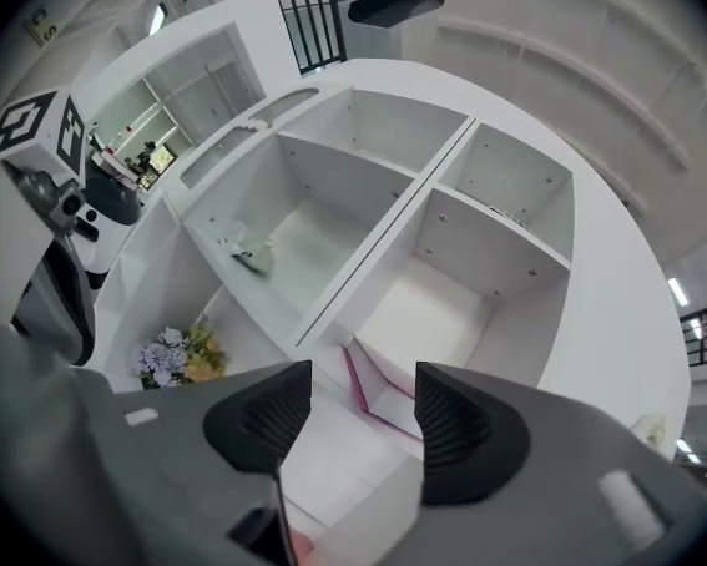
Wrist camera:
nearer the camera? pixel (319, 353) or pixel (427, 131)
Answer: pixel (319, 353)
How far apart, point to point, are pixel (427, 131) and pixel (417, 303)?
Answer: 19.9 inches
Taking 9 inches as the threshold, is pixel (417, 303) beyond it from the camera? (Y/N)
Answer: Y
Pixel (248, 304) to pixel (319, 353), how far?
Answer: 4.8 inches
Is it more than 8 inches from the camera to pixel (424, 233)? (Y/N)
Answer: Y
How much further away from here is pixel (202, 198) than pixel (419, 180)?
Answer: 3.2 inches
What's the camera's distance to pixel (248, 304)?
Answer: 9.8 inches
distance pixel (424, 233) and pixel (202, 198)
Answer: 20.1 inches
